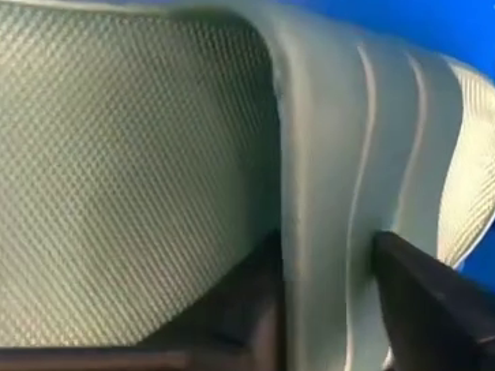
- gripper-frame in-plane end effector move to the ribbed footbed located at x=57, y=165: left: 61 mm; up: 25 mm
